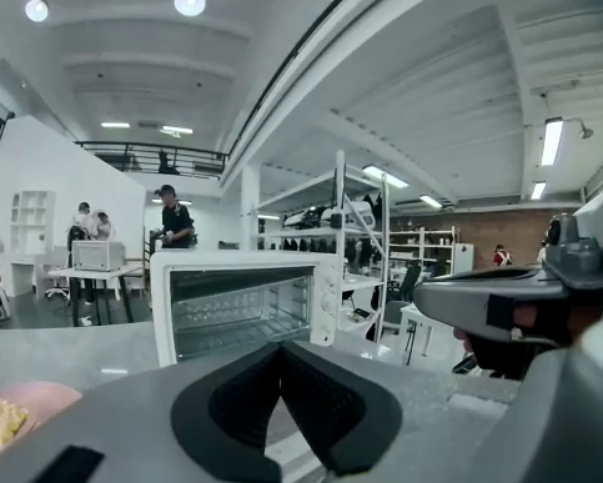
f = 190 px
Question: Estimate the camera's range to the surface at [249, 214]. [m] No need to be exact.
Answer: 2.83 m

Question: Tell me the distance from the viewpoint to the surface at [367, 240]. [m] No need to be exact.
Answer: 1.84 m

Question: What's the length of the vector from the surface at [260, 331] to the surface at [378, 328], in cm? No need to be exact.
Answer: 140 cm

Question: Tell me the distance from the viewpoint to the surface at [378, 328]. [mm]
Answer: 1560 mm

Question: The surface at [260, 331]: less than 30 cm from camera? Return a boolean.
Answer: false

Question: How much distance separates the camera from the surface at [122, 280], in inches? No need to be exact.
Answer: 52 in

